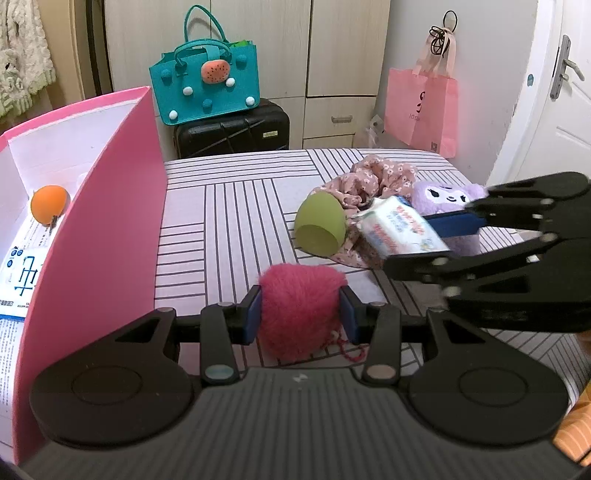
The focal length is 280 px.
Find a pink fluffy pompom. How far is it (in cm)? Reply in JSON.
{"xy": [301, 310], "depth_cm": 13.7}
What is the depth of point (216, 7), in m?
0.620
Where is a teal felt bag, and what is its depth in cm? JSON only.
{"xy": [207, 81], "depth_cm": 61.3}
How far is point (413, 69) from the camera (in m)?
0.751
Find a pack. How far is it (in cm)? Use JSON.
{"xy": [401, 229], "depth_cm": 16.6}
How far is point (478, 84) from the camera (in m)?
0.571
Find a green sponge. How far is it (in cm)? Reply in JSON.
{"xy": [320, 229], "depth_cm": 19.2}
